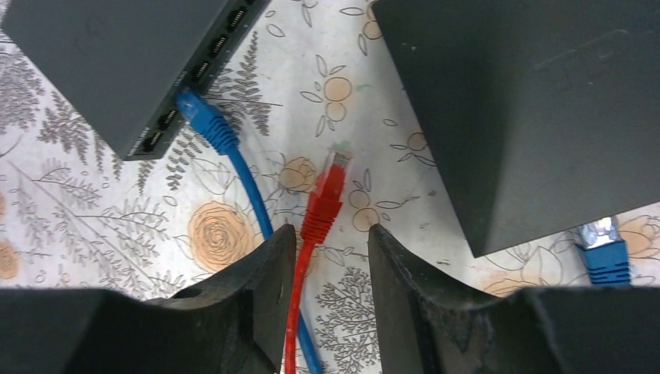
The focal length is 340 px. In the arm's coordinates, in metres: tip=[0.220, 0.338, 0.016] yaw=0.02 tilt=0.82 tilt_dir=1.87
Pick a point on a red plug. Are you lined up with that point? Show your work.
Red plug: pixel (324, 206)
Spot straight below the gripper: (333, 230)
Gap right in the picture ≈ -0.003 m
Gap up in the picture ≈ 0.011 m
Picture right, in the arm's axes = (cos(yaw), sin(yaw)) = (cos(0.02), sin(0.02)) = (1.000, 0.020)
Picture up, in the arm's axes = (-sin(yaw), cos(yaw)) = (-0.020, 1.000)
Move = gap right × picture right + gap up × picture up = -0.003 × (1.000, 0.020) + 0.011 × (-0.020, 1.000) = (-0.003, 0.011) m
Target = tip + move = (0.220, 0.338) + (-0.003, 0.011) = (0.217, 0.349) m
Distance to move = √((-0.003)² + 0.011²) = 0.011 m
Lined up (within 0.02 m)? 0.011 < 0.02, so yes
